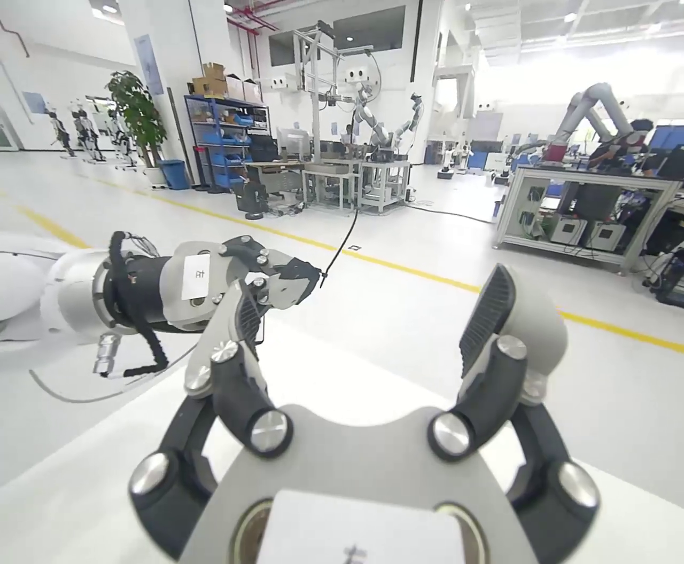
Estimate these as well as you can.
<question>Next: pixel <612, 204> or pixel <295, 493>, which is closer to the camera?</question>
<answer>Pixel <295, 493></answer>
<question>how far past pixel <268, 217> is pixel <468, 165>, depth-wise</question>
<answer>2.32 m</answer>
<question>Okay, pixel <528, 102> versus pixel <584, 123>: which one's closer to the camera?</question>
<answer>Pixel <584, 123></answer>
<question>1 m: is pixel <538, 183> farther than that from the camera? True or false?</question>
<answer>True</answer>
<question>In three-dimensional space, how far apart are pixel <528, 102> and pixel <538, 183>?</question>
<answer>3.92 m</answer>
